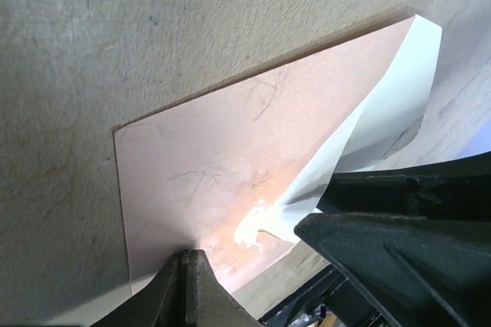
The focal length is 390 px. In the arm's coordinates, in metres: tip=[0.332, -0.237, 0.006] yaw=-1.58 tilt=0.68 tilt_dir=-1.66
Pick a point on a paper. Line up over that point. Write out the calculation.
Paper: pixel (216, 155)
Going straight down, the gripper lands at: (184, 251)
Error right in the image ≈ 0.011 m
Error up in the image ≈ 0.049 m
Image right, in the arm's axes = (cos(yaw), sin(yaw)) = (cos(-1.58), sin(-1.58)) = (-0.009, -1.000)
Image up, in the arm's axes = (-sin(yaw), cos(yaw)) = (1.000, -0.009)
Move = error right × image right + error up × image up = 0.011 × (-0.009, -1.000) + 0.049 × (1.000, -0.009) = (0.049, -0.011) m
New position = tip + move = (0.332, -0.237) + (0.049, -0.011) = (0.381, -0.248) m
Distance to move = √(0.049² + (-0.011)²) = 0.050 m
Lined up before moving (within 0.02 m)? 0.050 ≥ 0.02, so no
